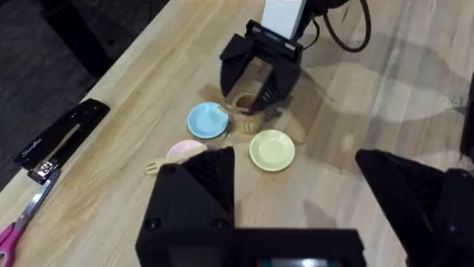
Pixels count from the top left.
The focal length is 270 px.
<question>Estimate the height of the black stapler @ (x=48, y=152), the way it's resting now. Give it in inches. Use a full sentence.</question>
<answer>The black stapler @ (x=48, y=152) rises 2.3 inches from the tabletop.</answer>
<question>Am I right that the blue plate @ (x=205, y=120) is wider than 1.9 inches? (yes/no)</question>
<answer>yes</answer>
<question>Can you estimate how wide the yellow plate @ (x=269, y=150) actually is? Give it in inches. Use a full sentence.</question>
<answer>The breadth of the yellow plate @ (x=269, y=150) is about 3.1 inches.</answer>
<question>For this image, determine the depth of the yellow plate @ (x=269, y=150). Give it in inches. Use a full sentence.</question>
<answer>Judging by eye, the yellow plate @ (x=269, y=150) is 19.1 inches from the camera.</answer>
